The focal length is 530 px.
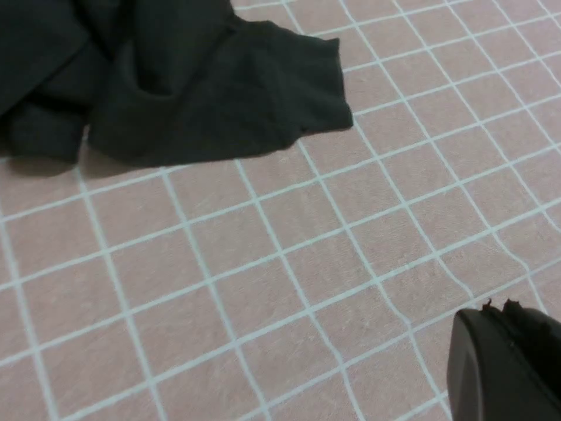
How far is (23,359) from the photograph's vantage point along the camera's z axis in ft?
0.91

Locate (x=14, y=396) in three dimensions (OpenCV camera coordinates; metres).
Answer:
(-0.133, 0.093, 0.269)

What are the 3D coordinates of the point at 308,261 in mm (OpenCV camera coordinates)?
(18, 32, 331)

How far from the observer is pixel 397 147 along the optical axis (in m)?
0.38

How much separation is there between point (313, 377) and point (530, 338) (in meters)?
0.21

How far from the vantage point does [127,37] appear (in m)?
0.34

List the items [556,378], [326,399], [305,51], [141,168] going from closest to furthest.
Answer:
[556,378] → [326,399] → [141,168] → [305,51]

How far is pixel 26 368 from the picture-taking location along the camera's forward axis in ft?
0.91

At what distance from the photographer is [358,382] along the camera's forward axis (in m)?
0.30

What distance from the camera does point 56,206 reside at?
321 millimetres

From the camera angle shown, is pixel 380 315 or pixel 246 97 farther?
pixel 246 97

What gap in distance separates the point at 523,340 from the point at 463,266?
25.9 cm

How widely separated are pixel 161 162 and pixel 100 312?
0.10 metres

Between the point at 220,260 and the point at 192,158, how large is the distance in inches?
2.95

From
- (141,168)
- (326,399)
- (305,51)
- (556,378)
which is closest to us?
(556,378)

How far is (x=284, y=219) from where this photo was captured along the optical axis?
1.125 feet

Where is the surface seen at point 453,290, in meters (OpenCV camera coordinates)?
(0.112, 0.051, 0.337)

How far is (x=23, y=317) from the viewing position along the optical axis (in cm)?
28.8

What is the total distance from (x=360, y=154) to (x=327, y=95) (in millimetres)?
52

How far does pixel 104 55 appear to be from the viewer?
0.35 metres

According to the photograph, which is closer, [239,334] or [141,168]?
[239,334]

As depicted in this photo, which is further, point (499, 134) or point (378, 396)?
point (499, 134)

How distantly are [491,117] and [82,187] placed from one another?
0.31 metres
